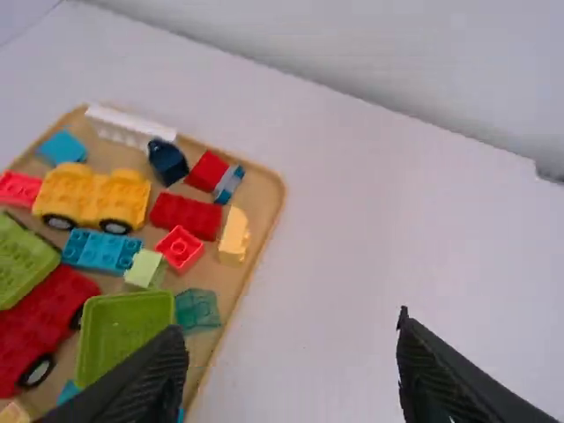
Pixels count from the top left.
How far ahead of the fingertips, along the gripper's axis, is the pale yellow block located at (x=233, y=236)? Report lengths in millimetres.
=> about 205 millimetres
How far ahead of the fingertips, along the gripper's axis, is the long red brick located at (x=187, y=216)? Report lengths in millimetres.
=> about 225 millimetres
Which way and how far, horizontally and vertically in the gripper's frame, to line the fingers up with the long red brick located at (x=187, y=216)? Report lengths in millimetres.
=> 98 millimetres left; 73 millimetres down
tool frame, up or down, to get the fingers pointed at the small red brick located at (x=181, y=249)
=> down
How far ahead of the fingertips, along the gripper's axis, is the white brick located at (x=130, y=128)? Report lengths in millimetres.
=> about 288 millimetres
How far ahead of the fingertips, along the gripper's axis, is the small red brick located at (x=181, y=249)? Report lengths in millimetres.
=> about 202 millimetres
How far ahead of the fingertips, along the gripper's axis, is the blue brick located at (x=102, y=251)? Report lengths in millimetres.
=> about 186 millimetres
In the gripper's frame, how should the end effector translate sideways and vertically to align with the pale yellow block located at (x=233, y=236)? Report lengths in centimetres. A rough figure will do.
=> 5 centimetres left; 8 centimetres down
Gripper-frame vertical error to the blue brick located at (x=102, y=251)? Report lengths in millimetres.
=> 89 millimetres down
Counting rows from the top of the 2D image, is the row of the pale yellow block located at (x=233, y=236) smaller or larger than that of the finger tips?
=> smaller
